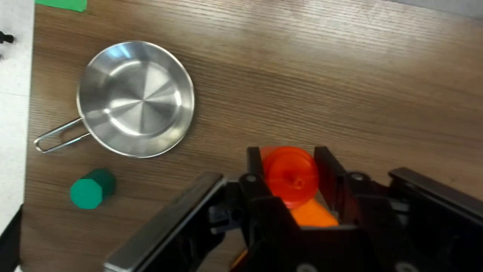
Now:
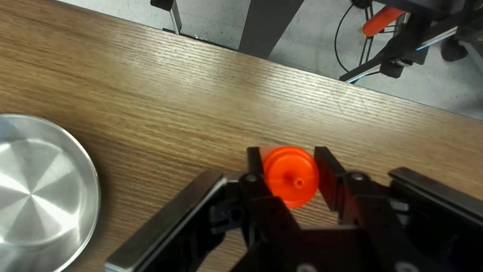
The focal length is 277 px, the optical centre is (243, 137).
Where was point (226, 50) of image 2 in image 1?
out of view
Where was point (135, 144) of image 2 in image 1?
[211, 59]
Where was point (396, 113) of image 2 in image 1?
[415, 21]
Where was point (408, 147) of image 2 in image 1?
[423, 49]
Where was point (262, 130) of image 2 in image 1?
[305, 43]
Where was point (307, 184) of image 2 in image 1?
moved
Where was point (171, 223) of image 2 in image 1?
on the gripper
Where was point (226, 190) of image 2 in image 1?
on the gripper
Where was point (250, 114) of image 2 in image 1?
[296, 30]
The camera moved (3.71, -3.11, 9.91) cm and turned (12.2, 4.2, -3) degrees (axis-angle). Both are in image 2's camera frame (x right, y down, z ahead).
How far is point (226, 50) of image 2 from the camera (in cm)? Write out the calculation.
In image 1: out of view, so can't triangulate
Depth by eye ≈ 26.5 cm
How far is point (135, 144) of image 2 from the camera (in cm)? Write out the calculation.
In image 1: (211, 59)
Lens distortion: small
Corrected for the turn = (211, 59) rotated by (-12.2, -4.2, 3) degrees = (194, 117)
Shift in x = 194 - 135 = 59 px
Pixels from centre = 194 - 243 = -49 px
Depth = (focal length × move right - pixels from centre × move ahead) / shift = (277 × 3.71 - (-49) × 9.91) / 59 = (1027.67 - (-485.59)) / 59 = 1513.26 / 59 = 25.6 cm
